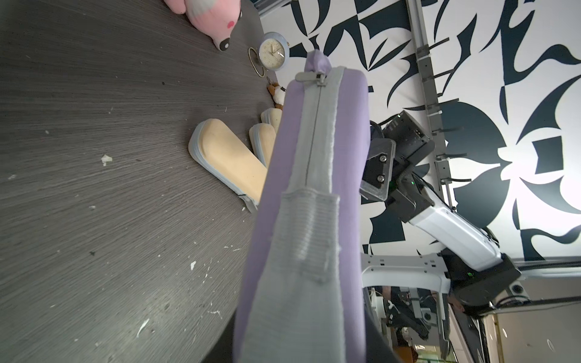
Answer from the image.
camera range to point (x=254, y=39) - 599 millimeters.
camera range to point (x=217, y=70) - 413 millimeters.
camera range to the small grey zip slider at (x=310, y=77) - 110 millimeters.
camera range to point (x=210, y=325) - 286 millimeters.
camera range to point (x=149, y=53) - 281 millimeters.
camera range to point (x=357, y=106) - 101 millimeters.
